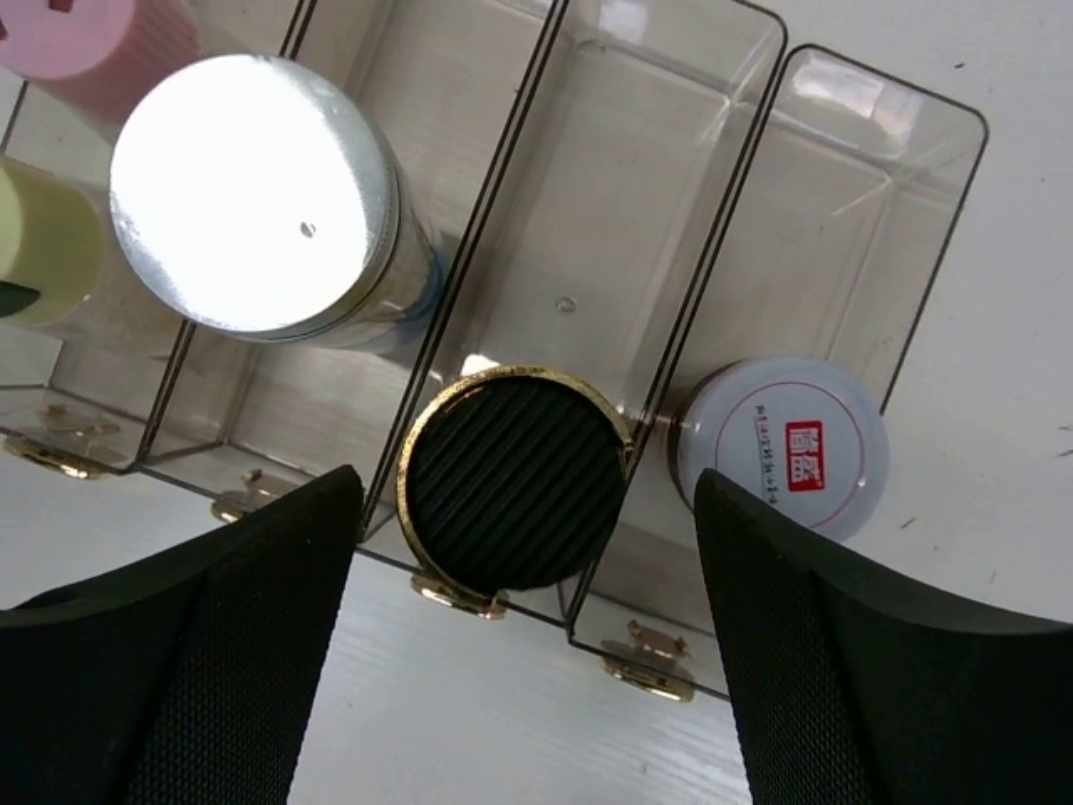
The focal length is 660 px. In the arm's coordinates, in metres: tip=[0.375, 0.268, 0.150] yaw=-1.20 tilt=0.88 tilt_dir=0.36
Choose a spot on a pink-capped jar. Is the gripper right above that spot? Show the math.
Pink-capped jar: at (67, 41)
Where the gripper would land: (534, 445)
Offset right in the image ≈ -0.120 m
Offset up in the image ≈ 0.112 m
Image right, in the arm's axes = (cos(yaw), sin(yaw)) = (cos(-1.20), sin(-1.20)) = (0.362, -0.932)
Image up, in the arm's axes = (-sin(yaw), cos(yaw)) = (0.932, 0.362)
Move = offset right · image right + offset up · image up = -0.120 · (0.362, -0.932) + 0.112 · (0.932, 0.362) = (0.061, 0.152) m
New position = tip + move = (0.375, 0.268) + (0.061, 0.152) = (0.436, 0.420) m
Distance to move = √(0.061² + 0.152²) = 0.164 m
Lined up (within 0.02 m)? 0.164 ≥ 0.02, so no
